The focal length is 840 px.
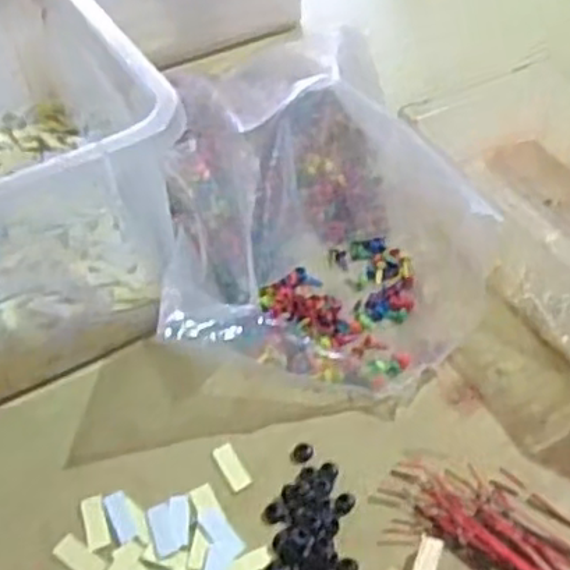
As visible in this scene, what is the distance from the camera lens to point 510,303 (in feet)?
1.61

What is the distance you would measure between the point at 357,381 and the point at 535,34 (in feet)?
1.37

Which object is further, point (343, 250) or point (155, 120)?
point (343, 250)

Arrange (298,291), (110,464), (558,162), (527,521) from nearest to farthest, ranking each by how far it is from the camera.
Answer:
1. (527,521)
2. (110,464)
3. (298,291)
4. (558,162)

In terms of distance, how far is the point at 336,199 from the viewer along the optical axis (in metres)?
0.57

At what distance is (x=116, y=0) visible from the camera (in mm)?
668

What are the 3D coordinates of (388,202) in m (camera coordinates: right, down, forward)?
(0.070, -0.056, 0.563)

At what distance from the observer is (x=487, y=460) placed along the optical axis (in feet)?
1.39

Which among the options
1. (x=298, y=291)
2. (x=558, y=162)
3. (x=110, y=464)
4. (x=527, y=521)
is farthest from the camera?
(x=558, y=162)

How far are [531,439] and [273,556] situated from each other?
14.4 cm

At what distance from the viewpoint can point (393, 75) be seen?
0.69m

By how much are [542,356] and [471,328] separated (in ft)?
0.14

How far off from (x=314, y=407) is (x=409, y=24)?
0.45 meters

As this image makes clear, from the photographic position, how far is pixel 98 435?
1.522 ft

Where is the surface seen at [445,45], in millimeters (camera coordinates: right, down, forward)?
(143, -214, 726)

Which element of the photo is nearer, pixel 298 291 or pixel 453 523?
pixel 453 523

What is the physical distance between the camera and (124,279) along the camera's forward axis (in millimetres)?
521

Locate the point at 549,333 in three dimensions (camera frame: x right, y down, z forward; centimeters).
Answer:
(15.1, 2.8, 46.9)

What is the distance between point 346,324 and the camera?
19.45 inches

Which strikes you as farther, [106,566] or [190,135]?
[190,135]

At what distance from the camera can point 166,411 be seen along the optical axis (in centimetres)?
47.0

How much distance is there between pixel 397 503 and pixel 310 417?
6.9cm
